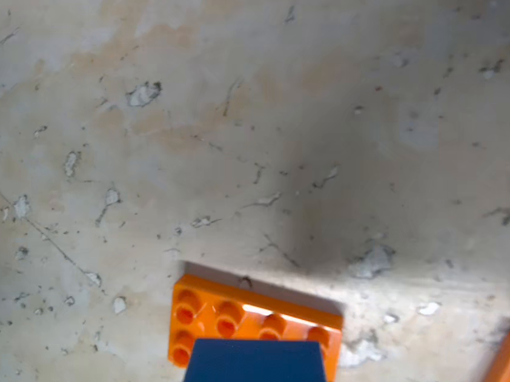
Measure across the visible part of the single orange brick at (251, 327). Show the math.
Physical size: about 6.3 cm
Opposite edges: (170, 319), (342, 337)
Size in the image = sqrt((342 - 170)^2 + (337 - 319)^2) = 173 px
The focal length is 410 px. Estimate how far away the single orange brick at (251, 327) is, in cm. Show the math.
Distance = focal length * physical size / size in the image = 410 * 6.3 / 173 = 14.9 cm
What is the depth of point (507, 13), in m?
0.115
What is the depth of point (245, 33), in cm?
13.6
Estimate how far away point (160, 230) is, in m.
0.159
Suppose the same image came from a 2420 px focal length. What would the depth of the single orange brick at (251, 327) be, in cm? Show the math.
Distance = focal length * physical size / size in the image = 2420 * 6.3 / 173 = 88.1 cm
